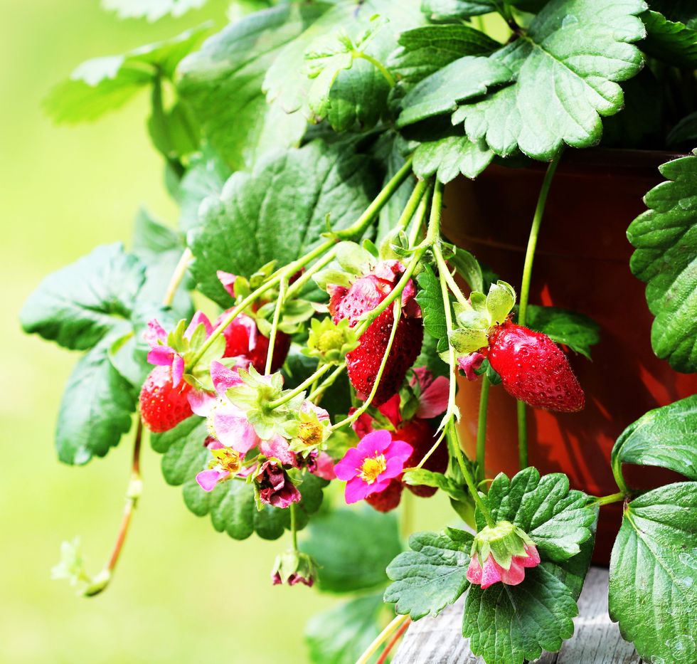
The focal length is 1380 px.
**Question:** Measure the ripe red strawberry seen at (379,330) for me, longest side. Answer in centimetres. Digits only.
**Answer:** 3

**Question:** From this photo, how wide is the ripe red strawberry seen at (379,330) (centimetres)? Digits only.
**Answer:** 2

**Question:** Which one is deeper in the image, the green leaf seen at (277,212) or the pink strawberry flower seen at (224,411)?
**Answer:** green leaf

